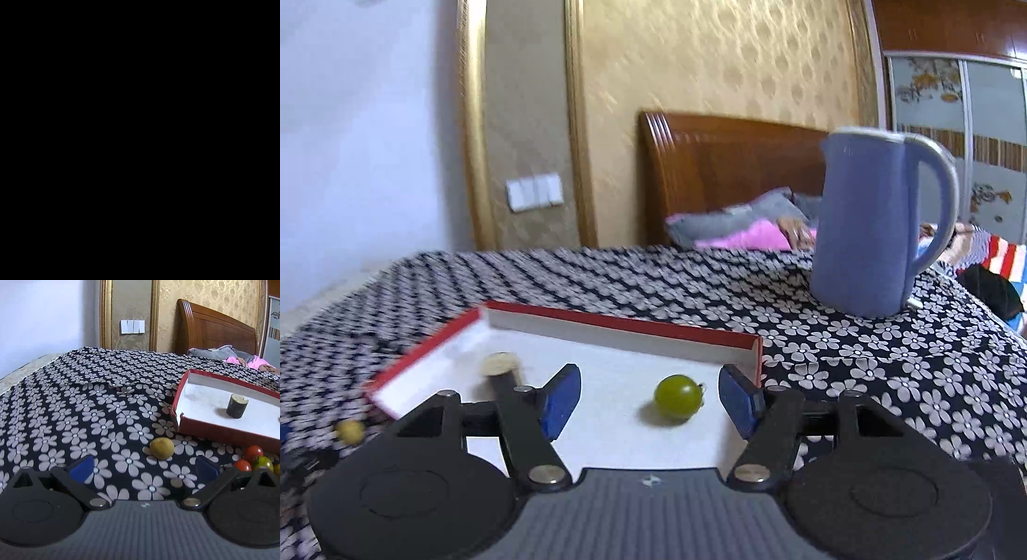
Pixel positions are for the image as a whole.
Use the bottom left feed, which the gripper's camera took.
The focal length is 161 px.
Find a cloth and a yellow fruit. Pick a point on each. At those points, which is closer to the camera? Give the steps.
Cloth: at (64, 401), depth ≈ 28.5 cm
Yellow fruit: at (162, 448), depth ≈ 18.0 cm
Comparison: 18.0 < 28.5
Closer: yellow fruit
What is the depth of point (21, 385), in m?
0.338
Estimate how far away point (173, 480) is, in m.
0.158
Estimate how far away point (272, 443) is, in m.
0.175
